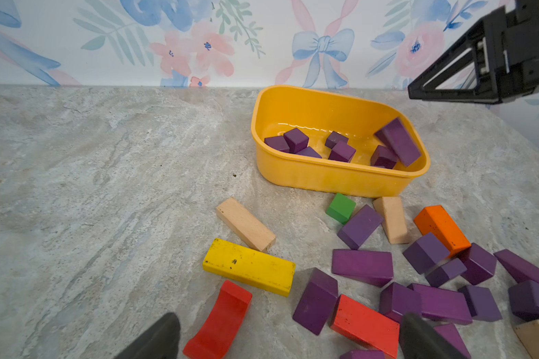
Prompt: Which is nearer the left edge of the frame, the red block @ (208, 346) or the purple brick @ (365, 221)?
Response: the red block

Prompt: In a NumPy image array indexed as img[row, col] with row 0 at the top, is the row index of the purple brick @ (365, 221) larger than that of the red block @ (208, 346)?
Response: no

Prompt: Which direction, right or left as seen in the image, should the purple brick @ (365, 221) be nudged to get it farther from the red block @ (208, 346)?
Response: right

